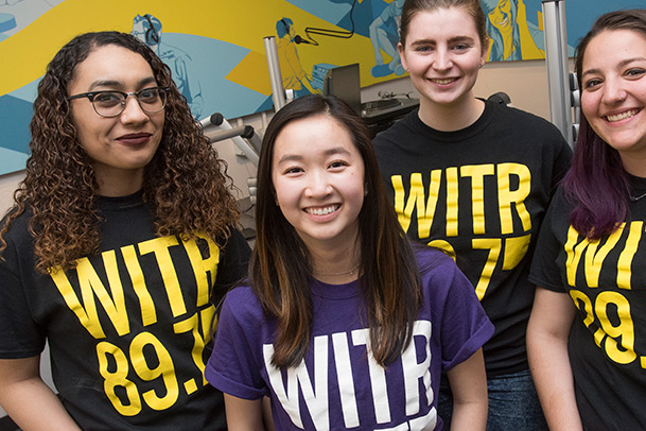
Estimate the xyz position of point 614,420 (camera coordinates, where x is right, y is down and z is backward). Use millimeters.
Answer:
(501, 352, -1092)

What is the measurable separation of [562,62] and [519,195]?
0.64 meters

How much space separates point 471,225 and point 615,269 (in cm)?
35

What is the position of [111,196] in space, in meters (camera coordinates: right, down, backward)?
(-0.39, -0.03, -1.25)

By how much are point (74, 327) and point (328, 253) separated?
18.9 inches

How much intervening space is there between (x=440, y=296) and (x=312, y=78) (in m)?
3.25

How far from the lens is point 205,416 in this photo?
1220 millimetres

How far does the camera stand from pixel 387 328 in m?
1.03

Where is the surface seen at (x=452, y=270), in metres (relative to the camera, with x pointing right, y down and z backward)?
(0.22, 0.09, -1.10)

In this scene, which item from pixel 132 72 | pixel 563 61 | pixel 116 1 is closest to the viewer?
pixel 132 72

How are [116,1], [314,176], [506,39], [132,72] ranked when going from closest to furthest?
[314,176]
[132,72]
[116,1]
[506,39]

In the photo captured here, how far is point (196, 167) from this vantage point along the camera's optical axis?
4.22 feet

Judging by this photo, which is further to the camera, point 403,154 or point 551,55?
point 551,55

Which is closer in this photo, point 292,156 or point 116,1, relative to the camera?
point 292,156

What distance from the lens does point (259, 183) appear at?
3.56ft

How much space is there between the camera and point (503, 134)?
4.54 feet

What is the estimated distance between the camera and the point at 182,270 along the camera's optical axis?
122cm

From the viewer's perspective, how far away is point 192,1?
3541 millimetres

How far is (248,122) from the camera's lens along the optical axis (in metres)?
3.87

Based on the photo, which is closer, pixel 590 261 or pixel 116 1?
pixel 590 261

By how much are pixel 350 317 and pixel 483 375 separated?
0.27m

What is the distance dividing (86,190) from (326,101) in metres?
0.47

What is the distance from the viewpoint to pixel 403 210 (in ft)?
4.65
